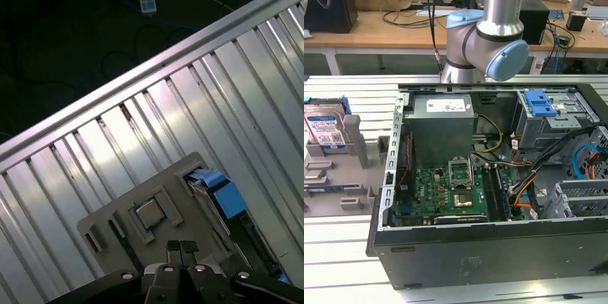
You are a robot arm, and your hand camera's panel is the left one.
How far is the disk near <222, 196> from where the picture was taken? (in meters) Digits only.
0.212

Compute the depth of the surface at <270, 189> in camera coordinates. (in meters) Digits only.
0.369

Please tell me the depth of the small square silver processor chip near <147, 215> as seen from the camera. (in meters) Digits only.
0.352

